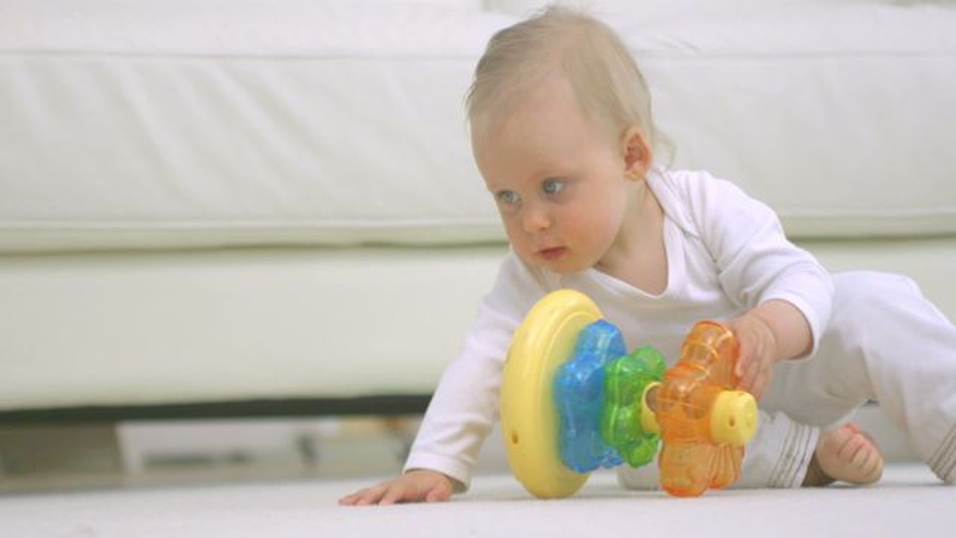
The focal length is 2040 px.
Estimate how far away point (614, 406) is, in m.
1.316
